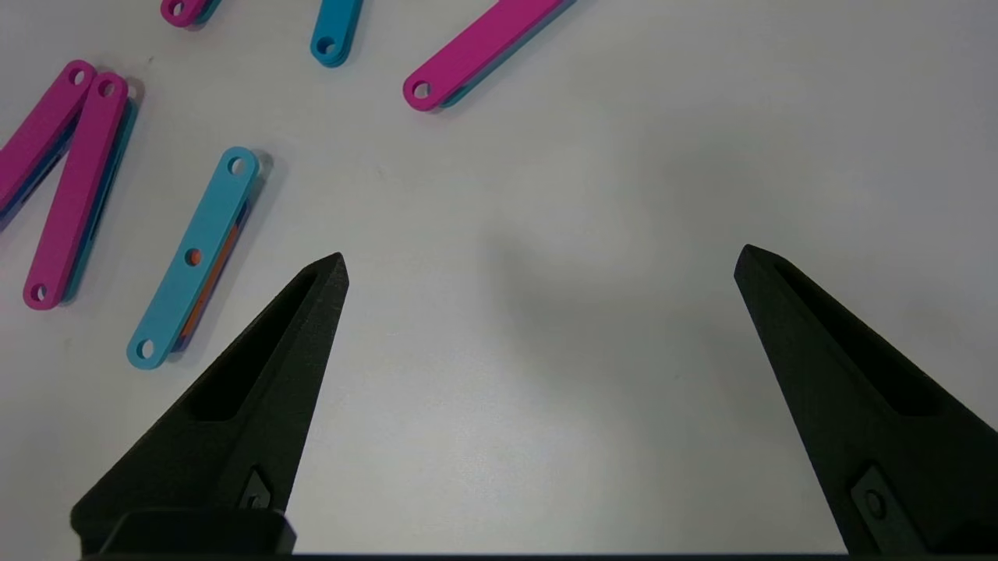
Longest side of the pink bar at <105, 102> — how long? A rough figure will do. Approx. 128 mm
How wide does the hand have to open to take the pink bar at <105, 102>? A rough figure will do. Approx. 21 mm
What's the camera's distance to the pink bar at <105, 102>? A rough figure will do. Approx. 264 mm
